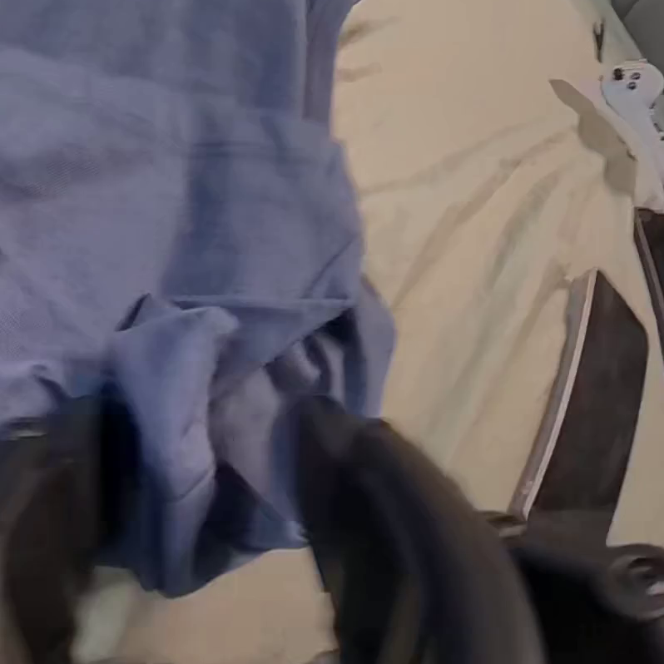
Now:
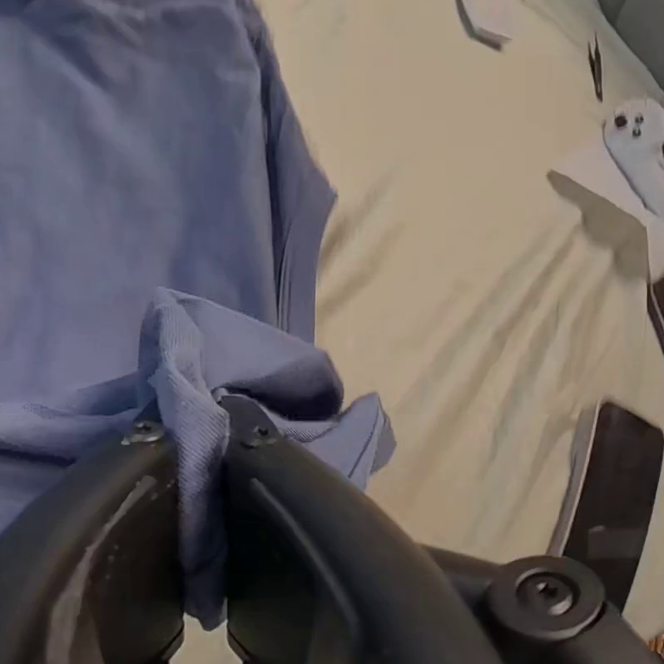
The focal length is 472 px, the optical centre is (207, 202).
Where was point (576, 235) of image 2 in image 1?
[572, 132]
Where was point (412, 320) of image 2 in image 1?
[424, 119]
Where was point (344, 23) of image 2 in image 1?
out of view
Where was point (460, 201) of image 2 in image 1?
[471, 57]
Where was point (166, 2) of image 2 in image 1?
out of view
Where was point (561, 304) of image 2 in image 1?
[558, 175]
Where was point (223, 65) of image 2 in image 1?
out of view
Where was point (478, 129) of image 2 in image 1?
[491, 20]
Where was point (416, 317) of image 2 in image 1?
[428, 118]
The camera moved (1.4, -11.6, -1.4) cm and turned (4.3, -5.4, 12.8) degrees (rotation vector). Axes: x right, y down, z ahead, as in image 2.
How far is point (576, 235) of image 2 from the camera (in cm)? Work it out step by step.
Same point in image 1: (572, 132)
Lens distortion: too large to triangulate
Depth ≈ 27.3 cm
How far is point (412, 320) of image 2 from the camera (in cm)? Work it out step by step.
Same point in image 1: (424, 119)
Lens distortion: too large to triangulate
Depth ≈ 23.3 cm
